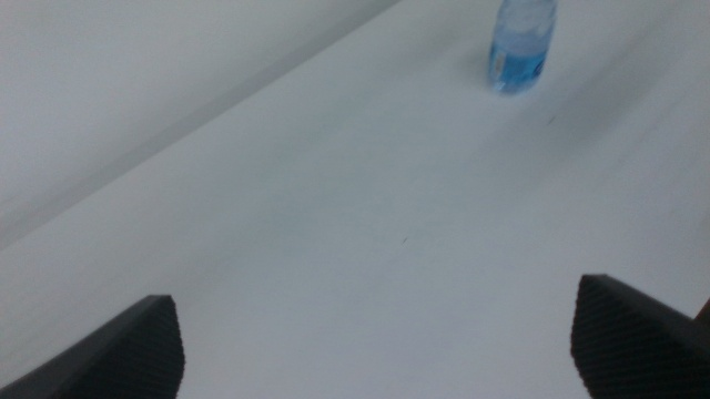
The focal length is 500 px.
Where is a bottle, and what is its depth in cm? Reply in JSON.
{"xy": [521, 45], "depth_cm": 56.4}
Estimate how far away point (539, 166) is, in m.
0.542
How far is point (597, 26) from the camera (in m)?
0.664
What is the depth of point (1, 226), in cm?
57.4
